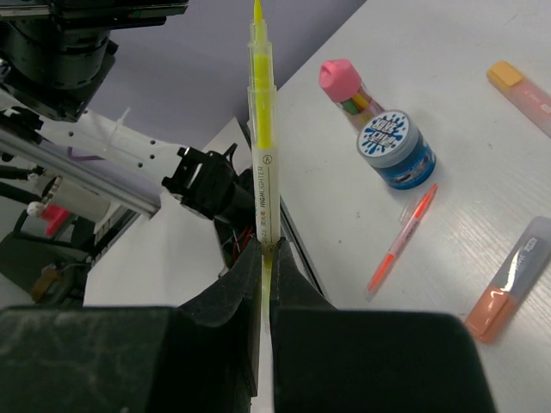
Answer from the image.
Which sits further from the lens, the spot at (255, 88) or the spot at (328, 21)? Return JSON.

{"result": "spot at (328, 21)"}

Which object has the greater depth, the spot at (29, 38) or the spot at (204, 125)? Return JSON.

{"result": "spot at (204, 125)"}

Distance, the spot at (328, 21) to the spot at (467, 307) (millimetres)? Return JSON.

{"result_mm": 608}

